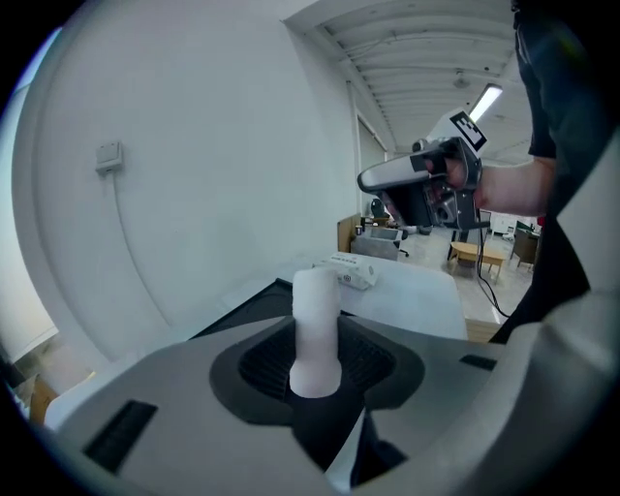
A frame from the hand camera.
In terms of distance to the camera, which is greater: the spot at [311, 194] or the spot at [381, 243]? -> It's the spot at [381, 243].
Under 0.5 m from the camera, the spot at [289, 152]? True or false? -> False.
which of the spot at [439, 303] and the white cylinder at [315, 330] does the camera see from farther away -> The farther one is the spot at [439, 303].
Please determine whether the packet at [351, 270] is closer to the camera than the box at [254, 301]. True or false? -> False.
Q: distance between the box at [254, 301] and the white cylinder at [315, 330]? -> Roughly 0.223 m in a straight line.
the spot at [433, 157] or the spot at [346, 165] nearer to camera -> Going with the spot at [433, 157].
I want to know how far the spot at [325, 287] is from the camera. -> It's roughly 0.100 m from the lens.
